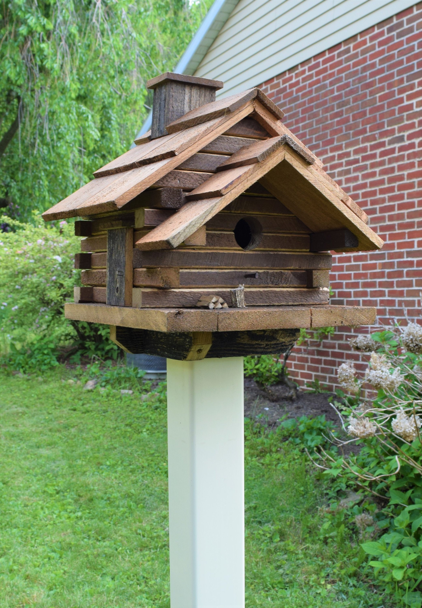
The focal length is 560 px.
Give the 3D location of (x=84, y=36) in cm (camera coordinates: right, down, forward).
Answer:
(-201, -426, 887)

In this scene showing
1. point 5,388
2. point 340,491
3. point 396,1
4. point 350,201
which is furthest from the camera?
point 5,388

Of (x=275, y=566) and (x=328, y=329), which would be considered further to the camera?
(x=328, y=329)

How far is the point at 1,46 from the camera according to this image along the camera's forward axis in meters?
8.81

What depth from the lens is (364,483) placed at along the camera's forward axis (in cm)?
308

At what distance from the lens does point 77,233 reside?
2.13 meters

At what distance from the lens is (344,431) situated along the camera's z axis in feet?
14.0

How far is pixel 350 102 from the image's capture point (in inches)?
193

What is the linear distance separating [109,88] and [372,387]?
7.95 meters

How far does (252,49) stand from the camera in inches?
243

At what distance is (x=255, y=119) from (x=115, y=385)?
526 centimetres

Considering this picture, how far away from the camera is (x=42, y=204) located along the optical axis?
34.4 ft

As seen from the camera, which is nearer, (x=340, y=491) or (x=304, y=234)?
(x=304, y=234)

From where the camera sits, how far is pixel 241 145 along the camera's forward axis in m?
1.76

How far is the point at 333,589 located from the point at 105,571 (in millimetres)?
1227

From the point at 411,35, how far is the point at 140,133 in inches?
202

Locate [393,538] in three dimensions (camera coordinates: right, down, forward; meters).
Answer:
(0.89, 1.15, 2.72)

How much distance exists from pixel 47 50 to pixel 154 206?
7.75m

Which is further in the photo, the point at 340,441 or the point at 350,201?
the point at 340,441

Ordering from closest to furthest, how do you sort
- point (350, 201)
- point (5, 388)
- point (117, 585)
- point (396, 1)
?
point (350, 201)
point (117, 585)
point (396, 1)
point (5, 388)

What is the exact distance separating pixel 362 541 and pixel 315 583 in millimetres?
376

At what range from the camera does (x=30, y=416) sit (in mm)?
5824

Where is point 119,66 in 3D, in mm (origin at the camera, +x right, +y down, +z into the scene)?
(-1600, -4132, 9664)
